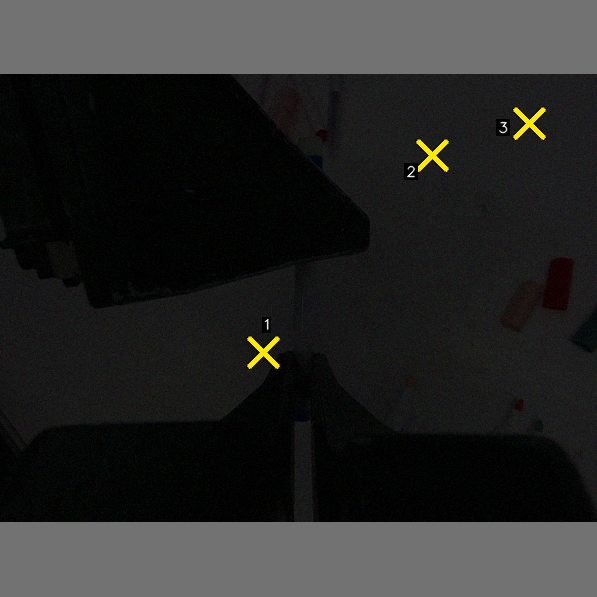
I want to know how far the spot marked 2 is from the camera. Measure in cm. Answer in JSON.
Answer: {"value_cm": 26.3}
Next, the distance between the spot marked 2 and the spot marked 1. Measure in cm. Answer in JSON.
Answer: {"value_cm": 18.9}
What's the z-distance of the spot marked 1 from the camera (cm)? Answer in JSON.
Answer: {"value_cm": 27.5}
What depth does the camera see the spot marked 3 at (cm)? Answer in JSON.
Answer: {"value_cm": 24.6}
